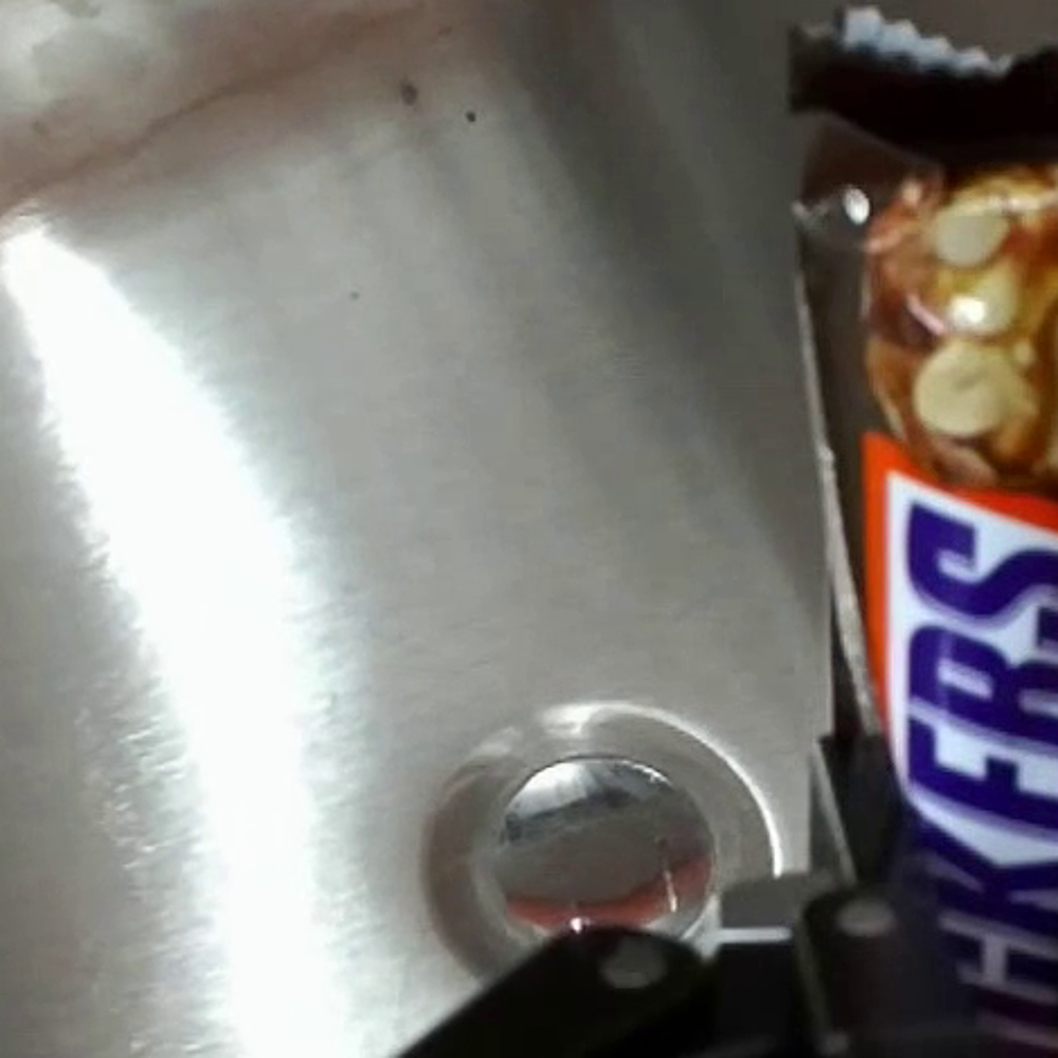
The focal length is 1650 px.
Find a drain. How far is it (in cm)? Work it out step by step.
Position in the image: (599, 845)
Edges: (429, 848), (759, 806)
Size in the image = √((759 − 429)² + (848 − 806)²) = 333 px
Physical size ≈ 6.3 cm
Depth = focal length × physical size / size in the image = 1650 × 6.3 / 333 = 31.2 cm
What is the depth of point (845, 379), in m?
0.144
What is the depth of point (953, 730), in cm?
14.8
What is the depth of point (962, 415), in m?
0.138
